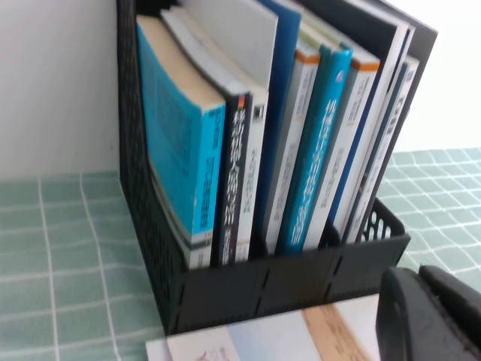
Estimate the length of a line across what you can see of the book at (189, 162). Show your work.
Physical span ≈ 18.2 cm
Endpoints: (179, 49), (199, 267)
Span in the image = √((199 − 179)² + (267 − 49)²) = 219 px
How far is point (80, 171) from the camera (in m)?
0.64
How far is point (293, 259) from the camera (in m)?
0.43
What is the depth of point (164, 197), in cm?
42.3
